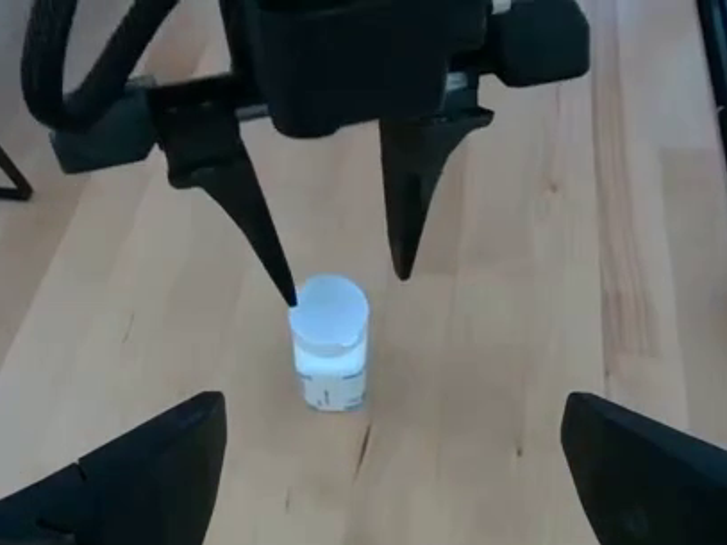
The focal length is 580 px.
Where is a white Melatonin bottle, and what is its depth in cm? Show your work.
Position in the image: (333, 343)
Edges: (292, 342), (367, 342)
Size in the image = 367 - 292 = 75 px
Actual size ≈ 3.7 cm
Depth = focal length * actual size / size in the image = 580 * 3.7 / 75 = 28.6 cm
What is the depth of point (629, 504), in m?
0.084
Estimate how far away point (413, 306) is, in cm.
37.9
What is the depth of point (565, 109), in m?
0.457
